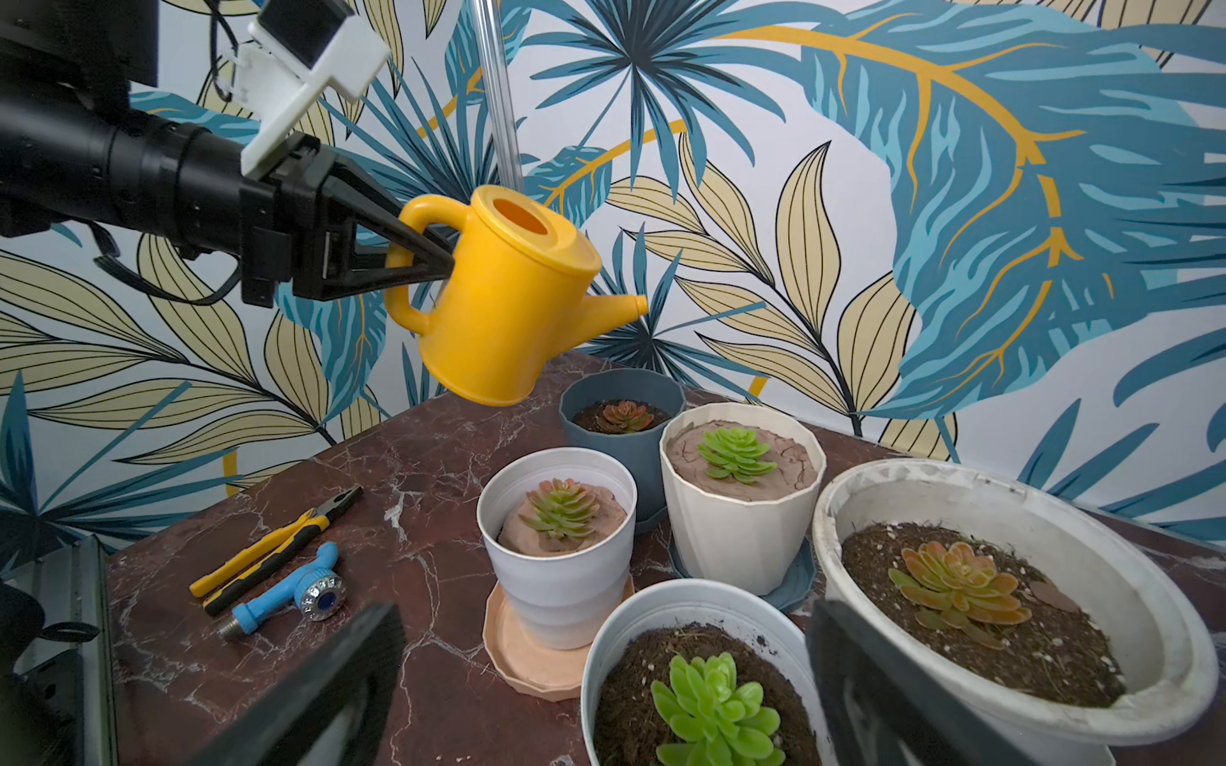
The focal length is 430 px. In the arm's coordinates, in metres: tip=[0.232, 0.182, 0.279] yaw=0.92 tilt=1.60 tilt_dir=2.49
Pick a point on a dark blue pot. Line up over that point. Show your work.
Dark blue pot: pixel (620, 414)
Spot straight below the gripper: below the image
Gap right in the image ≈ 0.006 m
Gap up in the image ≈ 0.347 m
Image right, in the arm's axes = (cos(yaw), sin(yaw)) = (cos(0.92), sin(0.92)) = (0.606, 0.796)
Image up, in the arm's axes = (-sin(yaw), cos(yaw)) = (-0.796, 0.606)
Move = gap right × image right + gap up × image up = 0.006 × (0.606, 0.796) + 0.347 × (-0.796, 0.606) = (-0.273, 0.215) m
Goal = tip + move = (0.232, 0.182) + (-0.273, 0.215) = (-0.041, 0.397) m
Distance to move = √((-0.273)² + 0.215²) = 0.347 m
Lined up before moving (within 0.02 m)? 0.347 ≥ 0.02, so no
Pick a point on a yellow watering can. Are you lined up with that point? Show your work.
Yellow watering can: pixel (510, 311)
Spot straight below the gripper: below the image
Gap right in the image ≈ -0.061 m
Gap up in the image ≈ 0.207 m
Image right, in the arm's axes = (cos(yaw), sin(yaw)) = (cos(0.92), sin(0.92)) = (0.606, 0.796)
Image up, in the arm's axes = (-sin(yaw), cos(yaw)) = (-0.796, 0.606)
Move = gap right × image right + gap up × image up = -0.061 × (0.606, 0.796) + 0.207 × (-0.796, 0.606) = (-0.202, 0.077) m
Goal = tip + move = (0.232, 0.182) + (-0.202, 0.077) = (0.030, 0.259) m
Distance to move = √((-0.202)² + 0.077²) = 0.216 m
Lined up (within 0.02 m)? 0.216 ≥ 0.02, so no
